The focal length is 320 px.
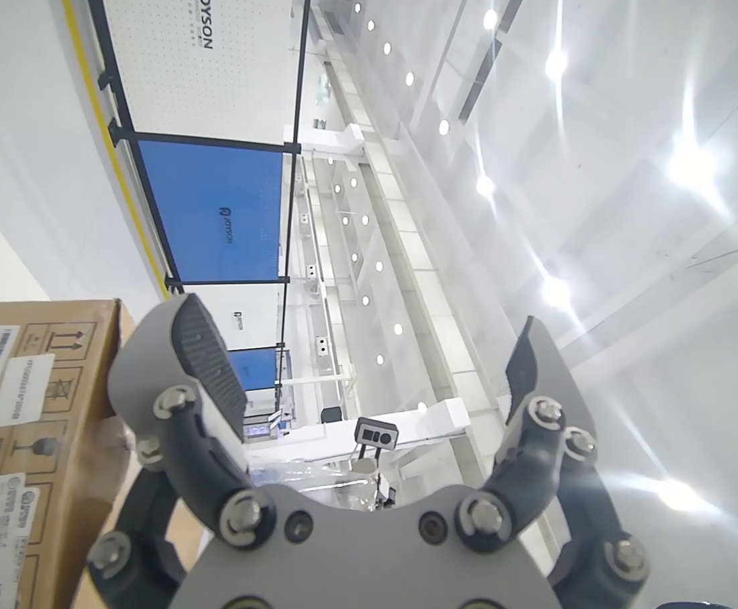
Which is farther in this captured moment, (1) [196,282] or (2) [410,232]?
(2) [410,232]

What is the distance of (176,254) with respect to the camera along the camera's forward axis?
2828mm

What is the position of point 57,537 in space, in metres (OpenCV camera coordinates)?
(-0.172, 0.129, 0.160)

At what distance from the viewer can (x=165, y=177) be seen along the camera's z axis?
2.248m

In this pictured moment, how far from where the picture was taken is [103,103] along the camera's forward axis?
1770mm

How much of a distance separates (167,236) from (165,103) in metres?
1.117

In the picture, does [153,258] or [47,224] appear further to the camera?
[153,258]

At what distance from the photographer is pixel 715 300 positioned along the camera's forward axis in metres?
3.405

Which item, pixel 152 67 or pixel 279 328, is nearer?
pixel 152 67

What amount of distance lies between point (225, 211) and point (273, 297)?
48.05 inches

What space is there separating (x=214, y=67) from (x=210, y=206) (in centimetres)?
101.5

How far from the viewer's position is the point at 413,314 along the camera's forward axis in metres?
9.372

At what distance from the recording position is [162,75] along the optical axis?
5.777ft

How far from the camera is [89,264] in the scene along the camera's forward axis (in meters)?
1.643

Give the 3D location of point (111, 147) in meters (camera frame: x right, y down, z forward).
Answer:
(-1.619, -0.987, 1.892)

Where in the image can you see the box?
(12, 416)

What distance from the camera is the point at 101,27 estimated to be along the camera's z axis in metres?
1.508

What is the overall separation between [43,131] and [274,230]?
5.511ft
